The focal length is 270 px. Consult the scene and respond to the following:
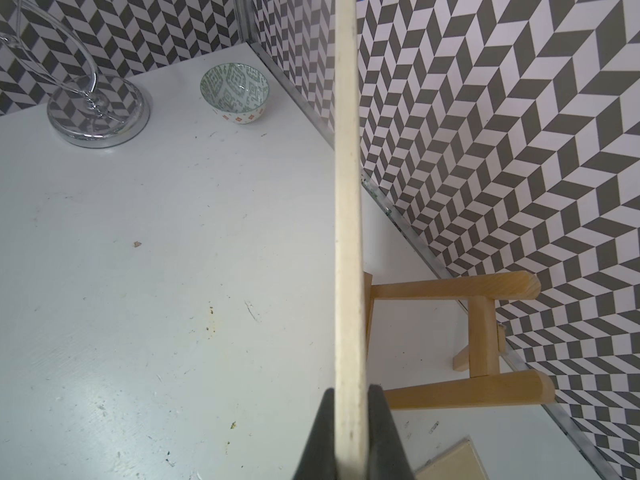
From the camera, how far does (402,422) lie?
1.261 ft

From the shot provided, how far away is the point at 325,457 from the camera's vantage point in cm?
6.2

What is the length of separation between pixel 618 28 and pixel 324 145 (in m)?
0.438

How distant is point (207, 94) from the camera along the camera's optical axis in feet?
1.751

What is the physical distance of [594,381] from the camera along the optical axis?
344 millimetres

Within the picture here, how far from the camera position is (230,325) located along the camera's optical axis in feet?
1.323

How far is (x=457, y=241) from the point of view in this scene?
43.0 centimetres

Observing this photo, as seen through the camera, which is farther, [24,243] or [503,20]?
[24,243]

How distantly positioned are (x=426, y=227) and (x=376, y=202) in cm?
10.7

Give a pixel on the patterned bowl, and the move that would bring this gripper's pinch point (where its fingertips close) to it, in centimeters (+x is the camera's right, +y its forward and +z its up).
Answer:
(233, 92), offset (-18.0, 47.6, 33.7)

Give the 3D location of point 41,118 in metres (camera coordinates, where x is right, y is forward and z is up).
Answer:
(-0.498, 0.508, 0.202)

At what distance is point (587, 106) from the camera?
0.235 m

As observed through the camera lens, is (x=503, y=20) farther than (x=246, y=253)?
No

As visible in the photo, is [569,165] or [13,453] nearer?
[569,165]

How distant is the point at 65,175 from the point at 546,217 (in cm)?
71.1

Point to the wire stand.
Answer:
(98, 112)

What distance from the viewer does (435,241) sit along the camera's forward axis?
0.470m

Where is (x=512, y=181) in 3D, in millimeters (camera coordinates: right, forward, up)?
(234, 318, 66)
